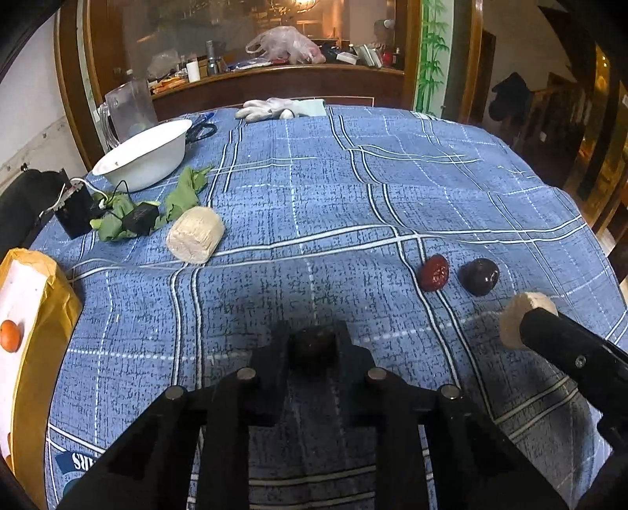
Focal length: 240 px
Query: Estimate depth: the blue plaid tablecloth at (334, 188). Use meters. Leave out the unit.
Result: 0.214
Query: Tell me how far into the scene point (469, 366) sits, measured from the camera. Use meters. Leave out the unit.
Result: 0.110
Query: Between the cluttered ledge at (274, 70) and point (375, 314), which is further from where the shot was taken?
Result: cluttered ledge at (274, 70)
